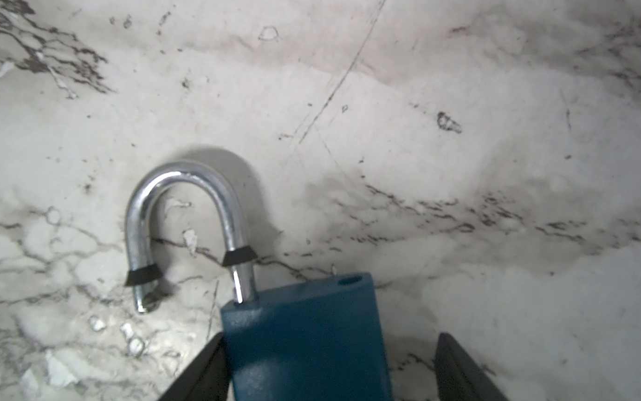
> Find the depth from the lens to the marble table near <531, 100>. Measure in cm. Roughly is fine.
Its depth is about 9 centimeters.
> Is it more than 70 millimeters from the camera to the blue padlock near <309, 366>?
Yes
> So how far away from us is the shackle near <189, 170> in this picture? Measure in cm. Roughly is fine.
Approximately 10 centimeters.
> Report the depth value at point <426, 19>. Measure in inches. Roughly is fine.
Roughly 4 inches.
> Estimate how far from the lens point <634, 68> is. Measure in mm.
Somewhere near 92 millimeters.
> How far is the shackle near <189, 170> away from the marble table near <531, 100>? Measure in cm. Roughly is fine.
Approximately 11 centimeters.
